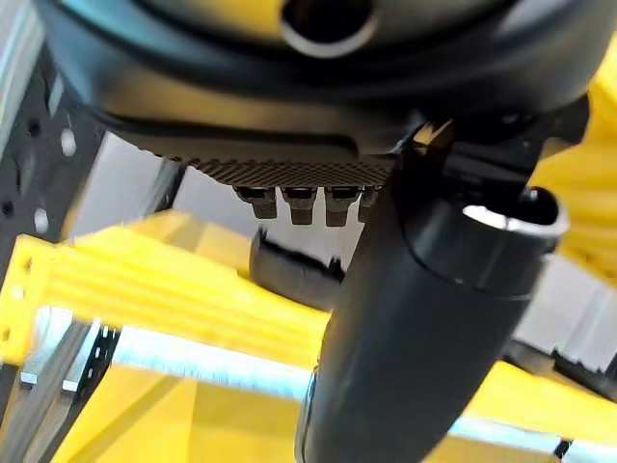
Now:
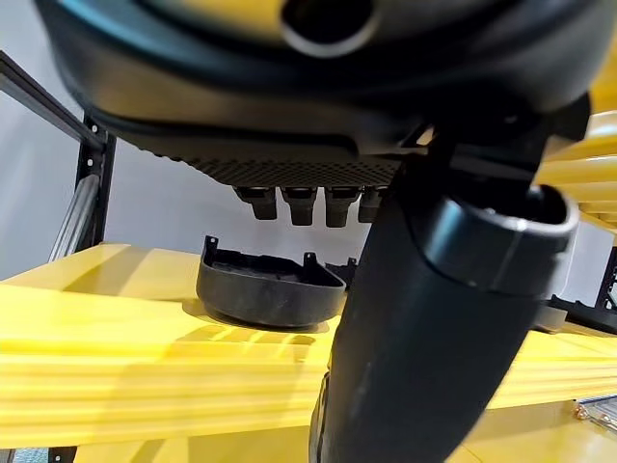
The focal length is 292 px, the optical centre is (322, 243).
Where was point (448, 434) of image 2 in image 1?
on the gripper
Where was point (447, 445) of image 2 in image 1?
on the gripper
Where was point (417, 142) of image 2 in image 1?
on the gripper
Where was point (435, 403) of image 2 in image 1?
on the gripper
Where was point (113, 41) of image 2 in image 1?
on the gripper
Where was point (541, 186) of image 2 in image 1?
on the gripper
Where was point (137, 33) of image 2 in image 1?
on the gripper
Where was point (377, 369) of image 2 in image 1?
on the gripper
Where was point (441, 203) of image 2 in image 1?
on the gripper
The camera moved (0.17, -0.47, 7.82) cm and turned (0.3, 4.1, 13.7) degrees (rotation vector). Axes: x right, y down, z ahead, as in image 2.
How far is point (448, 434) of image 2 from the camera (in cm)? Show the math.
Same point in image 1: it moves with the camera, so can't triangulate
Depth by eye ≈ 6.4 cm
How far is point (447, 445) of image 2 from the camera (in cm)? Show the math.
Same point in image 1: it moves with the camera, so can't triangulate
Depth by eye ≈ 6.5 cm
